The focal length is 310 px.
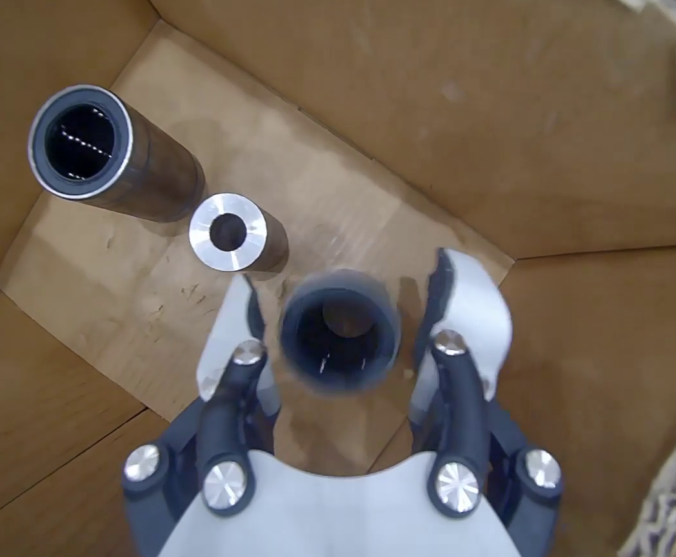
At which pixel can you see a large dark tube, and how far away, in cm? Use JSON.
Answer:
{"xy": [80, 138], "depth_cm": 14.2}

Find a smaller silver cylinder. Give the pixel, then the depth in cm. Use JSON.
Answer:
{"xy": [231, 233], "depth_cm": 15.6}

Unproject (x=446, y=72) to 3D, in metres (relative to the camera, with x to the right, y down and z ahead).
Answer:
(0.033, -0.065, 0.091)

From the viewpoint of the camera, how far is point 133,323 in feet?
0.67

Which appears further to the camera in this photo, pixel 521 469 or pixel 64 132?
pixel 64 132

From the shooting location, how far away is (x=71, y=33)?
0.519ft

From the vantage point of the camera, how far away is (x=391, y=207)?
0.627ft

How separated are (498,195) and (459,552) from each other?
133mm

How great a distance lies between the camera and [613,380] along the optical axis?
0.08m

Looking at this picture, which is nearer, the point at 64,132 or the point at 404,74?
the point at 404,74

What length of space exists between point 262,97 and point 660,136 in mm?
201

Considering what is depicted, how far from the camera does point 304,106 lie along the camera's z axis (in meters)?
0.18

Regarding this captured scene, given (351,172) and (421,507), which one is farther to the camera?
(351,172)

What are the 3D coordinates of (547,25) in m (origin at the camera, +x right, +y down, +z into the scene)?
(0.045, -0.055, 0.058)

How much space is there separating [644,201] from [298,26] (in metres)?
0.14

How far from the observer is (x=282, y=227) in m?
0.19

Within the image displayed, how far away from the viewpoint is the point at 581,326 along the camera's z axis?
0.11 m

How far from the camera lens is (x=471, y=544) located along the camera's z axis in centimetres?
4.9

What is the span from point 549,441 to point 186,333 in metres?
0.20
